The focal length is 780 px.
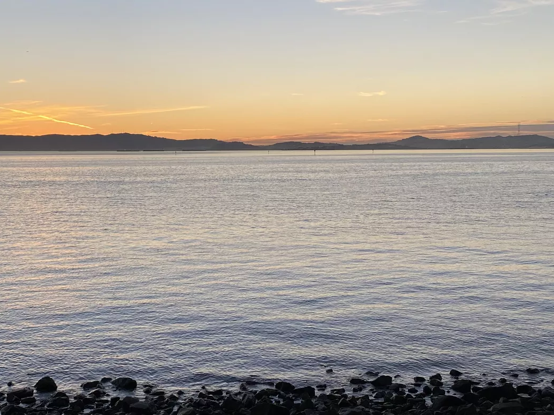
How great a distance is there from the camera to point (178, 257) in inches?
1036

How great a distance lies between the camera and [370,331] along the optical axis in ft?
52.3

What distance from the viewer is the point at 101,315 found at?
1693cm

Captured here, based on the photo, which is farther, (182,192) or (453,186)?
(453,186)

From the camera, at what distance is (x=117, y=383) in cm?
1194

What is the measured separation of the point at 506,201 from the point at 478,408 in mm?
46188

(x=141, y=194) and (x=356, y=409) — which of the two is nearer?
(x=356, y=409)

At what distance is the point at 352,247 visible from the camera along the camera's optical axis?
1152 inches

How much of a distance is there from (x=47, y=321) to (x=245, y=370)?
5339 millimetres

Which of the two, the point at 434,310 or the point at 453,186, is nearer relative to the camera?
the point at 434,310

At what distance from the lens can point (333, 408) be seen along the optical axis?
10798 millimetres

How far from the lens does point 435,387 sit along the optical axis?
40.2 ft

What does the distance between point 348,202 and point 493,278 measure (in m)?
31.9

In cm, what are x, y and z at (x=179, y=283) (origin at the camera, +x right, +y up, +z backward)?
(-267, -207, -2113)

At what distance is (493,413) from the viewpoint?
1075 centimetres

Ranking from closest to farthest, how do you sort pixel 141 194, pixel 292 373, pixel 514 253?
1. pixel 292 373
2. pixel 514 253
3. pixel 141 194

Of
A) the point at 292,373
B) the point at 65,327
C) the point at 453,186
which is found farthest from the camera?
the point at 453,186

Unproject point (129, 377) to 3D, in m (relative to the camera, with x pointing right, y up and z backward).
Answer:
(-2.37, -2.75, -12.37)

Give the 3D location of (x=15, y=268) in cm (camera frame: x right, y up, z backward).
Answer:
(-816, -191, -2359)

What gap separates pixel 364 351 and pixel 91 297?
24.8 feet

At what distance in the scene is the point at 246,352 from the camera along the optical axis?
14.2 meters

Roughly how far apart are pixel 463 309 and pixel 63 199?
157 ft

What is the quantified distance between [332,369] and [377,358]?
1181 mm
